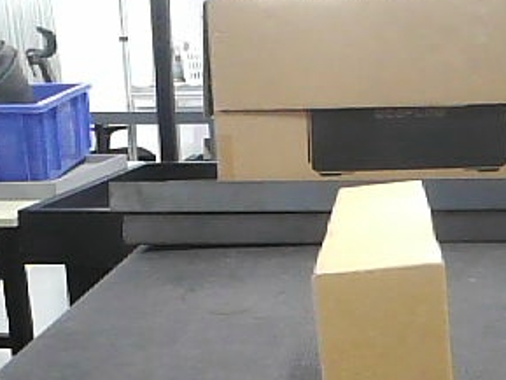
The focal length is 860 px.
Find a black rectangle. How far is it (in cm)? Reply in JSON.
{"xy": [471, 135], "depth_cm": 102.1}
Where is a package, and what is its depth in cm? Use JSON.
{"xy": [380, 268], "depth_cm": 33.8}
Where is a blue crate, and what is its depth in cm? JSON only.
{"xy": [35, 140], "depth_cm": 164.6}
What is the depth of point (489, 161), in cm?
103.0
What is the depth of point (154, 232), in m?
1.045
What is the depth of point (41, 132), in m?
1.655
